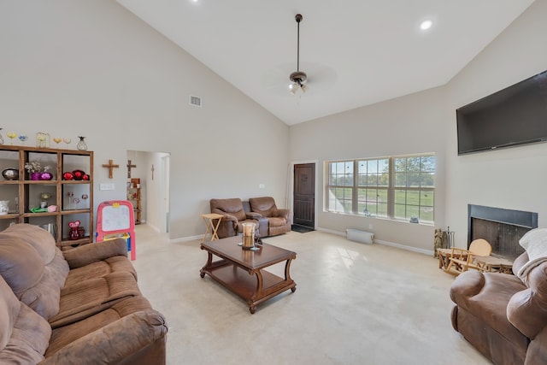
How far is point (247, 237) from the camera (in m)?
3.029
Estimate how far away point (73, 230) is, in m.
3.742
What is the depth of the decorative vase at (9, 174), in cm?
329.5
